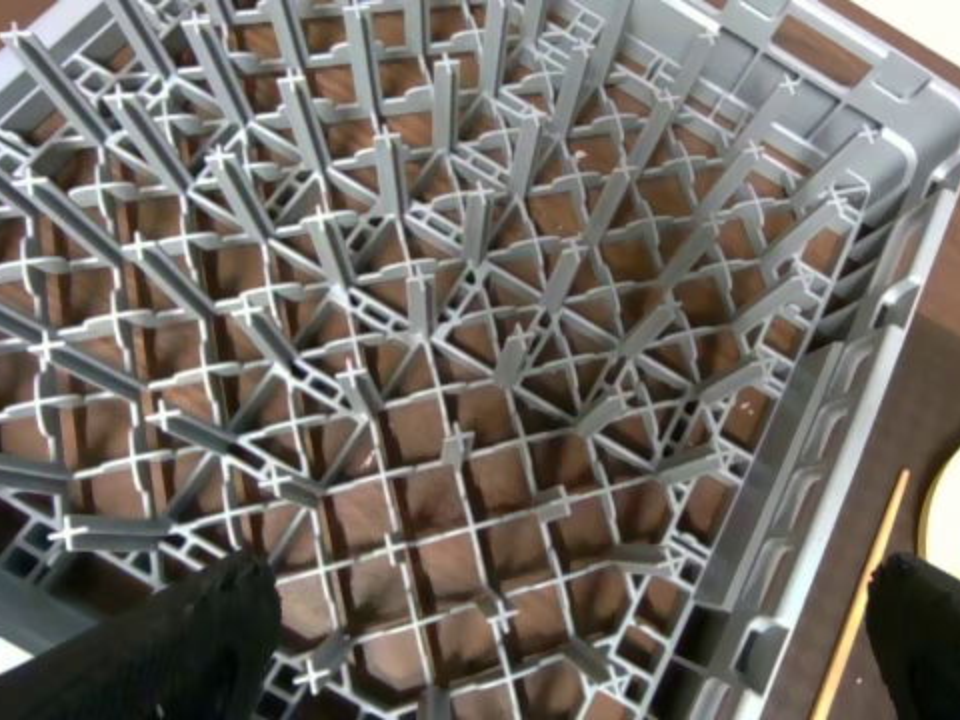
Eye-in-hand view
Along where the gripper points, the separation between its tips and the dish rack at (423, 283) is 8.2 in.
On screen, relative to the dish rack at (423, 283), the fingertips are lower.
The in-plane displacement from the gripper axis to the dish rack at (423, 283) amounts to 2.6 in to the left and 1.0 in down.
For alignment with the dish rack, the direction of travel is left.
